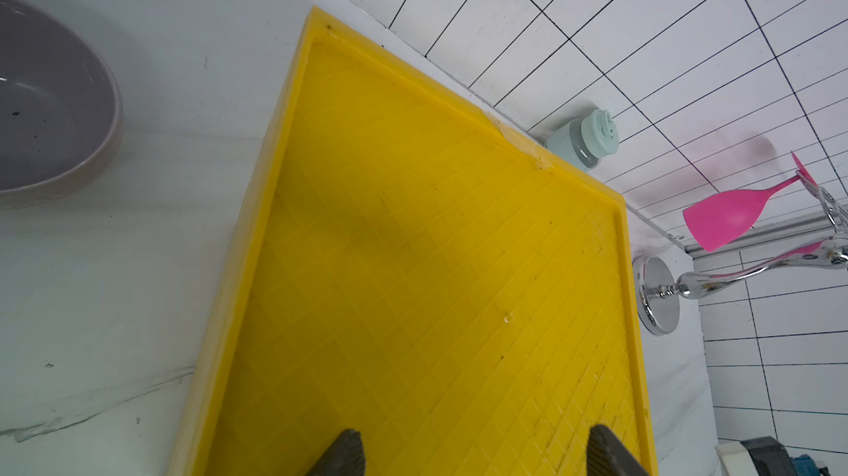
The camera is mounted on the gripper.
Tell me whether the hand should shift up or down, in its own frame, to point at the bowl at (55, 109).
up
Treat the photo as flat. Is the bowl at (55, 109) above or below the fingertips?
above
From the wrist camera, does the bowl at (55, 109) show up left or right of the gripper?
left
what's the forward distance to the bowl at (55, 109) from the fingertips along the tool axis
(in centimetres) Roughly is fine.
18
